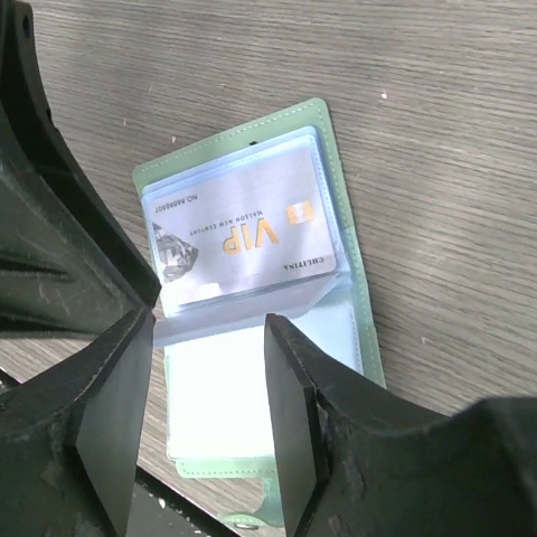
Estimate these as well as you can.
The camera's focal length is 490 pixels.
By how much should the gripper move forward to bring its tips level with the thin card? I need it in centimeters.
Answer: 7.0 cm
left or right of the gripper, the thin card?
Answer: right
